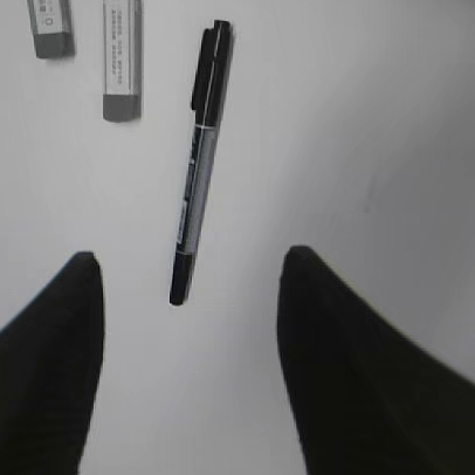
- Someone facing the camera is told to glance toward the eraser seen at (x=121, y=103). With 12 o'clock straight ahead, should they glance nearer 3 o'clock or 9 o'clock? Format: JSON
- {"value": "3 o'clock"}
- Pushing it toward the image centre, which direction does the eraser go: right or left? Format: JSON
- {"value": "right"}
